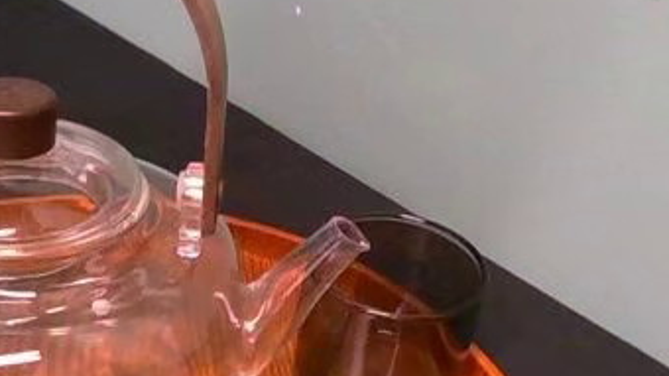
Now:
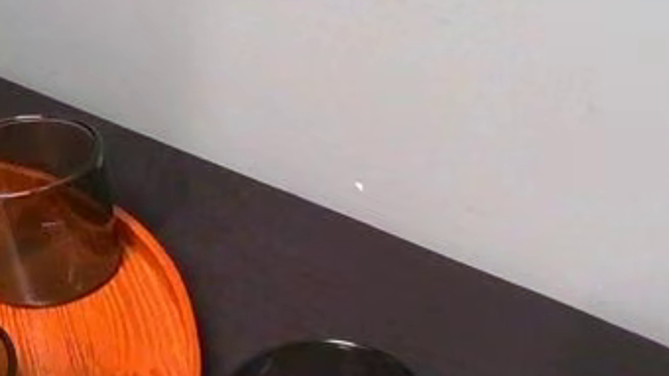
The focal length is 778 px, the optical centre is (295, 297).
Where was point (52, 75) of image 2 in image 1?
[350, 152]
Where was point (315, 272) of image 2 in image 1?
out of view
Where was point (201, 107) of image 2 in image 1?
[534, 224]
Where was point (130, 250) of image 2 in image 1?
out of view
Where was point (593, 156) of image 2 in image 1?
out of view
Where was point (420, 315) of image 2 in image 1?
out of view
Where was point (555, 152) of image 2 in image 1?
out of view
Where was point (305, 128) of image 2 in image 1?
out of view
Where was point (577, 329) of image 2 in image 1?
out of view
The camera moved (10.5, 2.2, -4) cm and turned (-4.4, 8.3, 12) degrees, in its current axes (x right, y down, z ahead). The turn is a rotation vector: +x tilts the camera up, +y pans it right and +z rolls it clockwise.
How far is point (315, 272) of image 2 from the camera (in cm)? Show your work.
Match in image 1: out of view, so can't triangulate
Depth by eye ≈ 37.4 cm
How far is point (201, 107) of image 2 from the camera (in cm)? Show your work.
Match in image 1: (534, 224)
Lens distortion: small
With the camera's turn undone = (534, 224) rotated by (4.4, -8.3, -12) degrees = (392, 131)
Parallax in x = 392 − 201 = 191 px
Pixels from centre = 392 − 295 = 97 px
Depth = (focal length × move right − pixels from centre × move ahead) ÷ parallax = (778 × 10.5 − 97 × (-4)) ÷ 191 = (8169 − (-388)) ÷ 191 = 8557 ÷ 191 = 44.8 cm
